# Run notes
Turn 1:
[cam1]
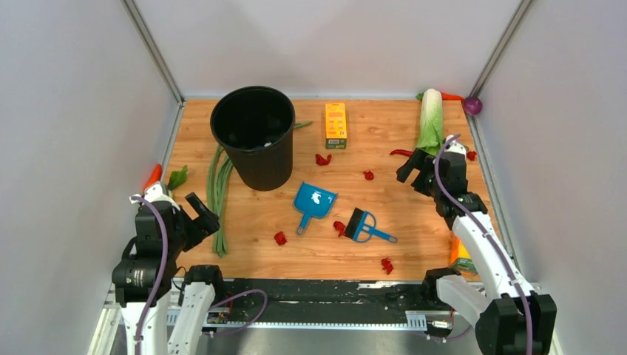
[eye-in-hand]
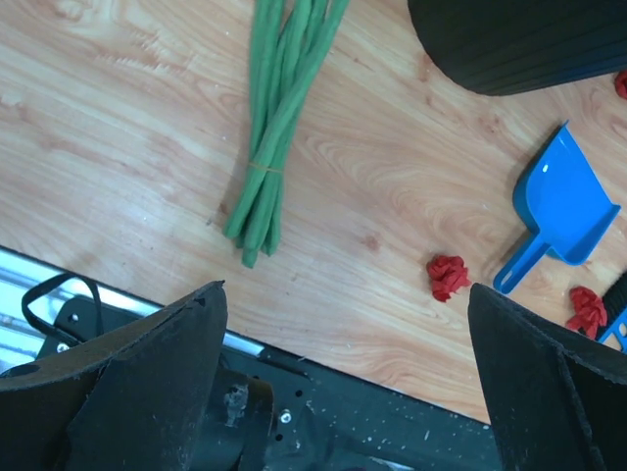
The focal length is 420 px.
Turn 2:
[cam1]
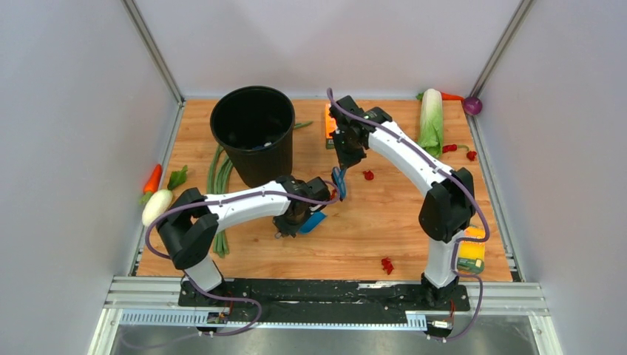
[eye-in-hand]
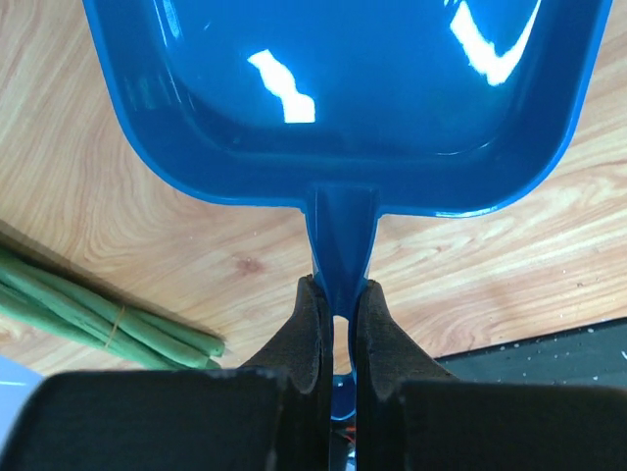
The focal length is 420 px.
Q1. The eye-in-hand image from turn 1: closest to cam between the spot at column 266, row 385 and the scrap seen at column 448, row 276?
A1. the spot at column 266, row 385

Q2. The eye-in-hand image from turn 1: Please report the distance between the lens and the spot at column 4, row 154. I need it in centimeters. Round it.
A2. around 30 cm

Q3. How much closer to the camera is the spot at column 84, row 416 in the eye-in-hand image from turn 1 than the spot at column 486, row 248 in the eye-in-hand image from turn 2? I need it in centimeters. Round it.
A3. 11 cm

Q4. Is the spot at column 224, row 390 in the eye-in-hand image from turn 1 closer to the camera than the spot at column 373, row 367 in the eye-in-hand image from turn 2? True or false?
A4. false

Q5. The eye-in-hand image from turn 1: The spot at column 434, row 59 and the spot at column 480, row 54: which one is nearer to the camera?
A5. the spot at column 480, row 54

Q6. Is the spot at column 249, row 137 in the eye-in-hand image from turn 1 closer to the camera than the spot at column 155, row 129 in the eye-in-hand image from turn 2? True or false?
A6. false

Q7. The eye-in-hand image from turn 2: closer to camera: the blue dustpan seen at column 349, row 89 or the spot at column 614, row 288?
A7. the blue dustpan seen at column 349, row 89

